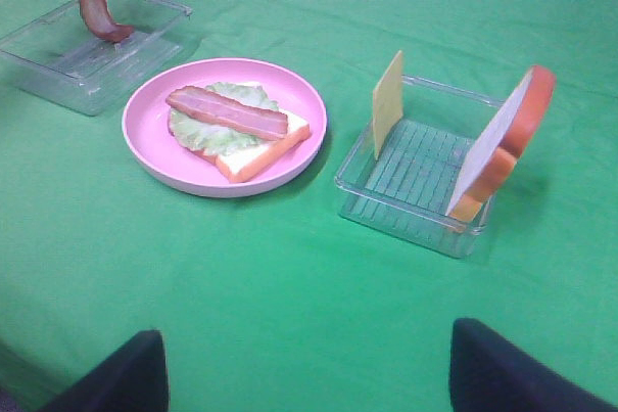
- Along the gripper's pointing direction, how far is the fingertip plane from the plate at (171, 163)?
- Estimated 39.5 cm.
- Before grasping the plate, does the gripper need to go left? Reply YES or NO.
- YES
